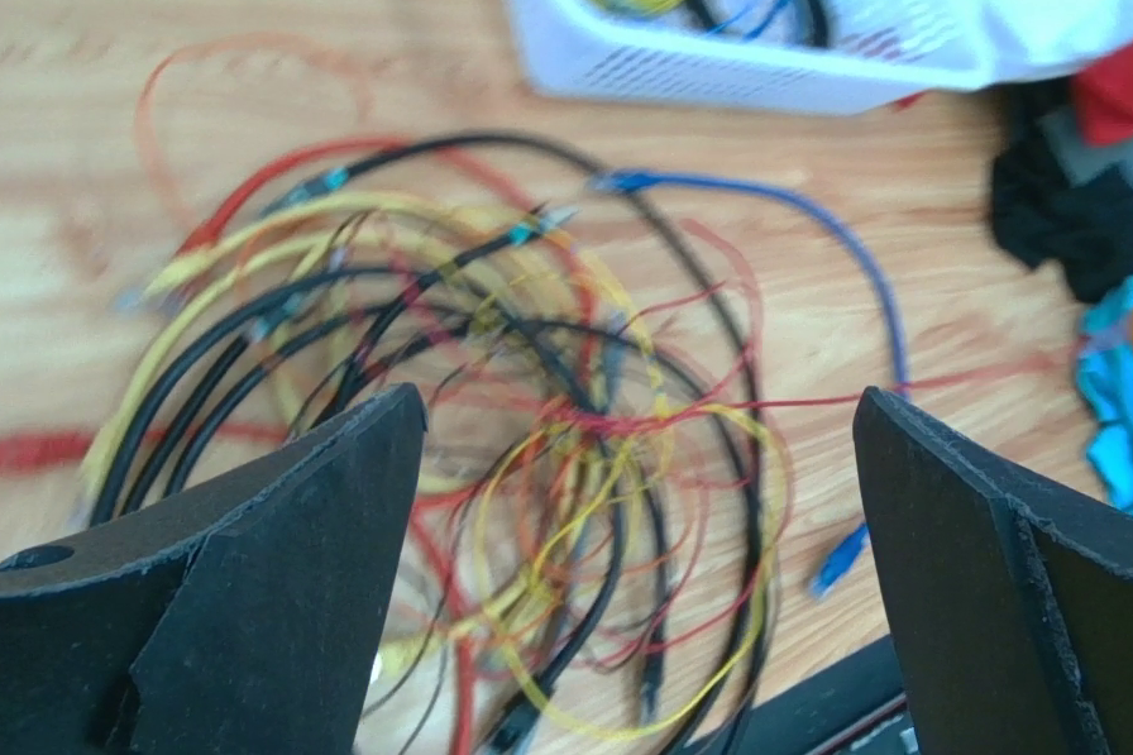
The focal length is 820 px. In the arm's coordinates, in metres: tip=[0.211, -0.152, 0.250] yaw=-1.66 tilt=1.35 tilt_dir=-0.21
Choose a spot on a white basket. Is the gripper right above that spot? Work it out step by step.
White basket: pixel (875, 63)
Going straight down, the gripper lands at: (360, 572)
Error right in the picture ≈ 0.233 m
Error up in the picture ≈ 0.294 m
Picture right, in the arm's axes = (cos(yaw), sin(yaw)) = (cos(-1.66), sin(-1.66)) = (-0.089, -0.996)
Picture up, in the arm's axes = (-sin(yaw), cos(yaw)) = (0.996, -0.089)
Move = error right × picture right + error up × picture up = 0.233 × (-0.089, -0.996) + 0.294 × (0.996, -0.089) = (0.272, -0.258) m
Target = tip + move = (0.211, -0.152) + (0.272, -0.258) = (0.483, -0.410) m
Distance to move = √(0.272² + (-0.258)²) = 0.375 m
Lined up (within 0.02 m)? 0.375 ≥ 0.02, so no
